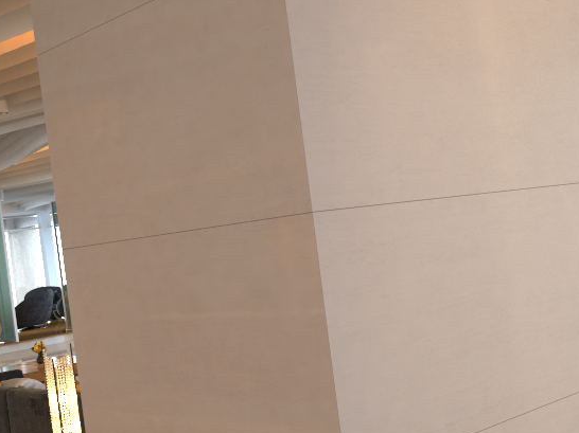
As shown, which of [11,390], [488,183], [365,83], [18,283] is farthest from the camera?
[18,283]

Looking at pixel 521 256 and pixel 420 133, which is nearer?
pixel 420 133

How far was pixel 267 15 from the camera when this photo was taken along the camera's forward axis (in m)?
2.21

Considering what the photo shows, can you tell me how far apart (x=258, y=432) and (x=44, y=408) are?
7653mm

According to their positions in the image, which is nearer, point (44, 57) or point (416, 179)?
point (416, 179)

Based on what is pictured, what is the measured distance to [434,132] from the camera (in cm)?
243

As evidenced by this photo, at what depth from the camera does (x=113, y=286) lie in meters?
2.89

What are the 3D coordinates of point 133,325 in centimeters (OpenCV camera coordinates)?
(-45, 32, 282)

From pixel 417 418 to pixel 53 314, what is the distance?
2717 cm

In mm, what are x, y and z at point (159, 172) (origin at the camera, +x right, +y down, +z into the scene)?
(-350, -121, 2634)

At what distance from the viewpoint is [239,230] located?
237 centimetres

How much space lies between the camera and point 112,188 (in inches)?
112

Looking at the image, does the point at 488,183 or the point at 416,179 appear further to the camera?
the point at 488,183

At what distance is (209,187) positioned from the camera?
246cm

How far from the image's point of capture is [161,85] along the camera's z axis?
8.49 feet

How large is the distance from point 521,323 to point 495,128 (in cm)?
55

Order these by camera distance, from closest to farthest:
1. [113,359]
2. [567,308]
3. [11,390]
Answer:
[567,308] → [113,359] → [11,390]

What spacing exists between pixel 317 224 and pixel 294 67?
36 centimetres

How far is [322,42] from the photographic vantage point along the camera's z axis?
7.29ft

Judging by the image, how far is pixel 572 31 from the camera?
2880 mm

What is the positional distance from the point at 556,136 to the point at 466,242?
1.81 feet

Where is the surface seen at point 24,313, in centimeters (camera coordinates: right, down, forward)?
(-676, 252, 2535)

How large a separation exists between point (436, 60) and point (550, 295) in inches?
30.7
